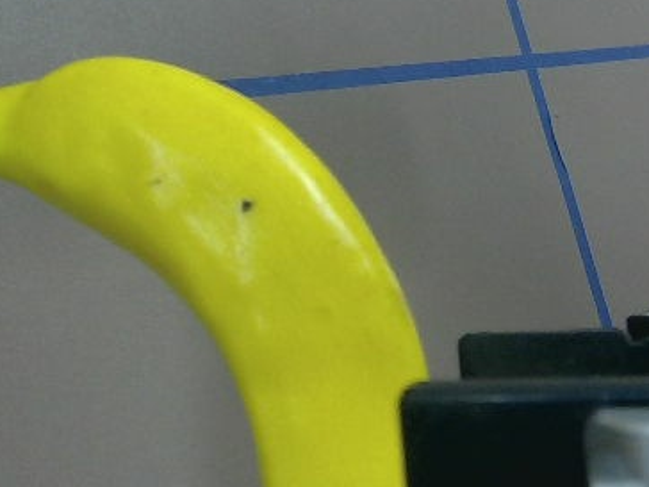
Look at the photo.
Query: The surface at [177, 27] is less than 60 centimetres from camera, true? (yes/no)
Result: yes
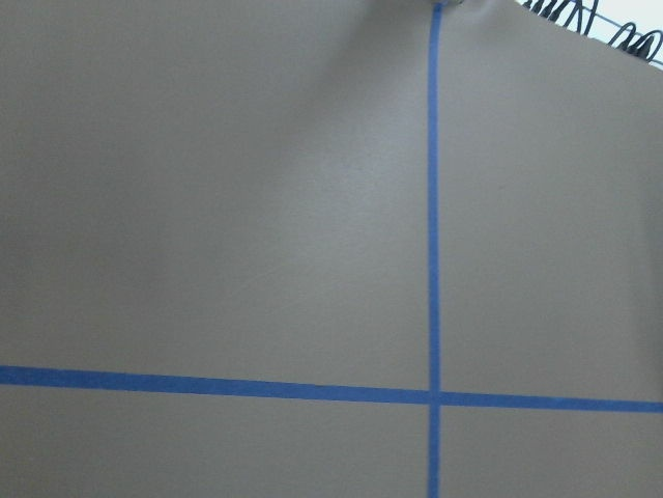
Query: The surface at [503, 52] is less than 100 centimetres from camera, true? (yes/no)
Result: yes
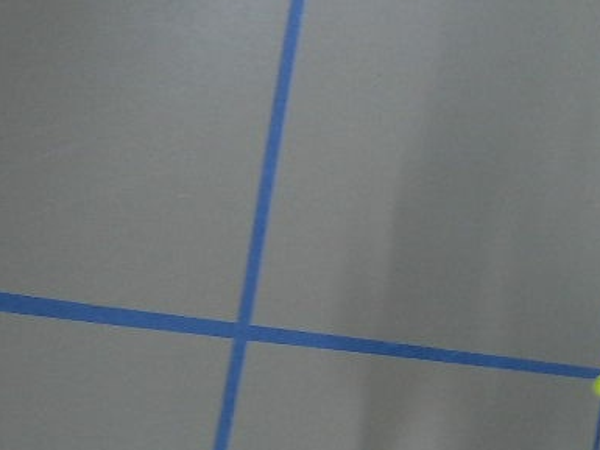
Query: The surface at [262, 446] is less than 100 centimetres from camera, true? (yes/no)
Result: yes
